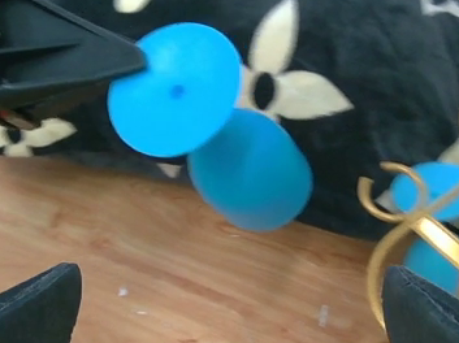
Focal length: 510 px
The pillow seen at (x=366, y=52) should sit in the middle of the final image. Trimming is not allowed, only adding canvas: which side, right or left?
right
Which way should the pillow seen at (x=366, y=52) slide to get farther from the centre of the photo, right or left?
right
